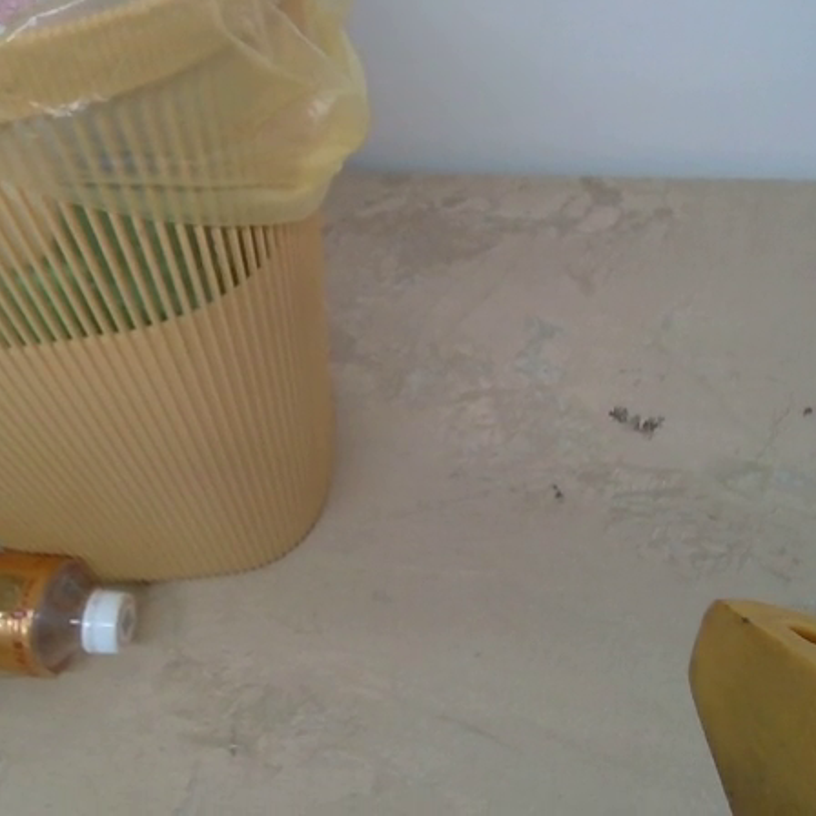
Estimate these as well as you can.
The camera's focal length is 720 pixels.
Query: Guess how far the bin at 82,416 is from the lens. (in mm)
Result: 286 millimetres
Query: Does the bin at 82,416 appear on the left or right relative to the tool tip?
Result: left
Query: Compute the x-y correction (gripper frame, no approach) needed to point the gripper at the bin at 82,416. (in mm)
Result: left: 102 millimetres, down: 71 millimetres
